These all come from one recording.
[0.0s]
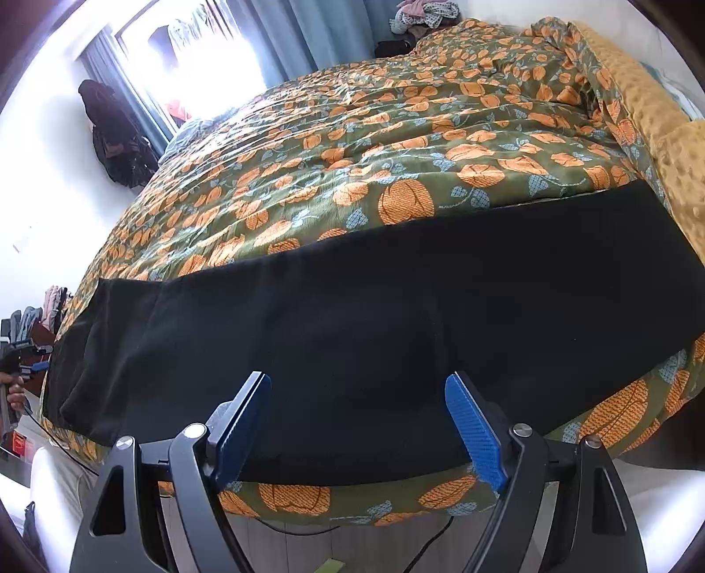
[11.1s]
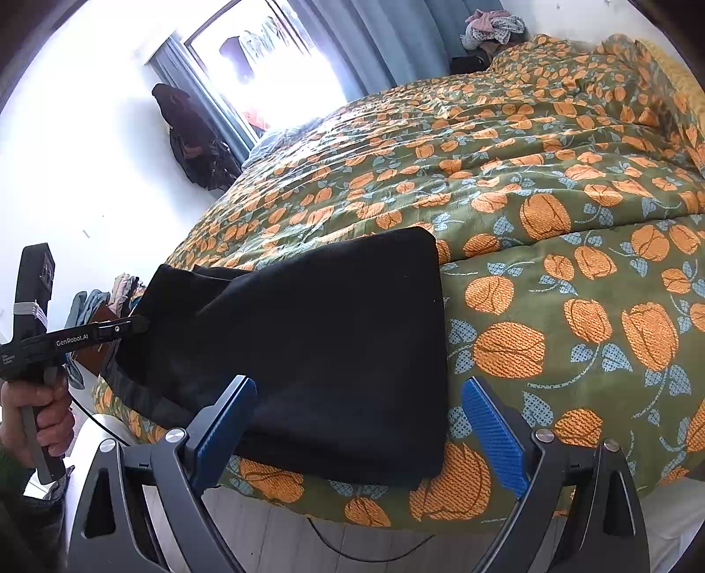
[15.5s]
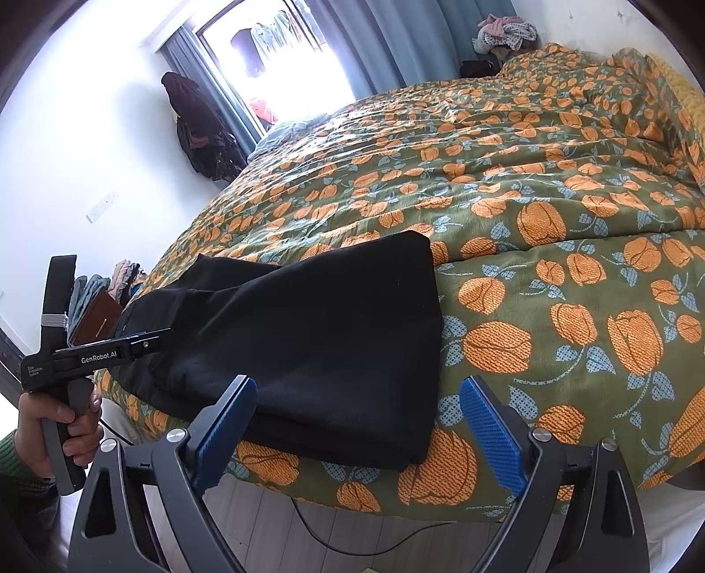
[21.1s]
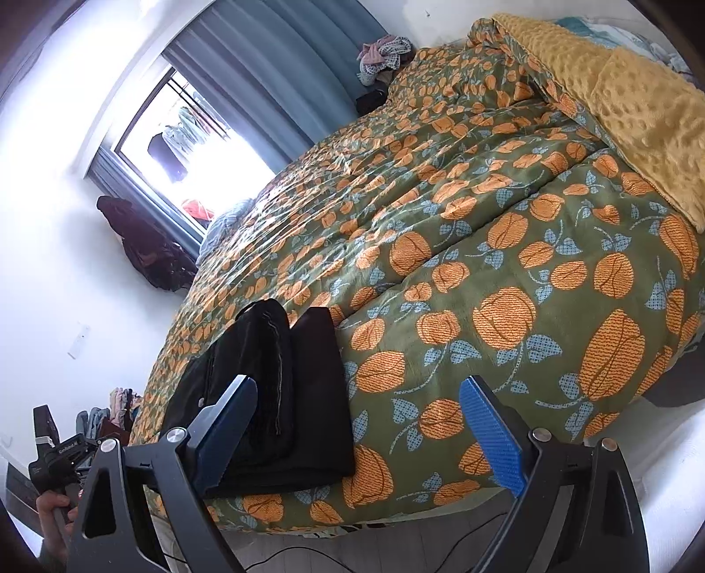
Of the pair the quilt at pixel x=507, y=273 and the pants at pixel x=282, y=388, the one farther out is the pants.
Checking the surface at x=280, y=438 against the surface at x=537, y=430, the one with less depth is the surface at x=537, y=430.
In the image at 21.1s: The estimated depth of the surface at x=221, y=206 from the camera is 302.3 centimetres.
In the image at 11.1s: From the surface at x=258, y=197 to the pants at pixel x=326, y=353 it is 52.0 centimetres.
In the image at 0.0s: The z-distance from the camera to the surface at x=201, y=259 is 27.1 centimetres.
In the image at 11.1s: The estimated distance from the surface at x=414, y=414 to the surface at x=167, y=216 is 265.8 centimetres.
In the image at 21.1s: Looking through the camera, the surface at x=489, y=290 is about 19.5 centimetres away.
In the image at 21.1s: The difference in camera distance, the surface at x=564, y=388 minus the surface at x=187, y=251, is -232.4 centimetres.
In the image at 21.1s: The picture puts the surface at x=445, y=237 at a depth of 26.0 centimetres.
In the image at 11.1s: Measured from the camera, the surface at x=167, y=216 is 194.3 centimetres away.
